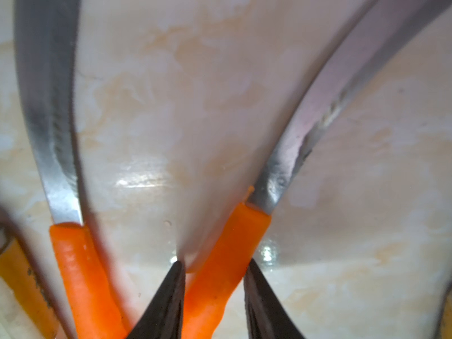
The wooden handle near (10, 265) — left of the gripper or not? Yes
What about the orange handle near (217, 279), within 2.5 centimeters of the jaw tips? Yes
